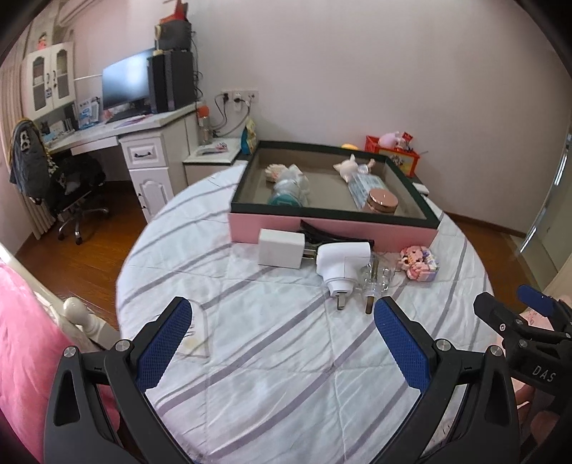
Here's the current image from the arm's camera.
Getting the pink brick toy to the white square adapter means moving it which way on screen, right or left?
left
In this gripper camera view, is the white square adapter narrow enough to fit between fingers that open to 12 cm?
yep
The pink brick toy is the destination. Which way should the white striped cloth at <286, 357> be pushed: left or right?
right
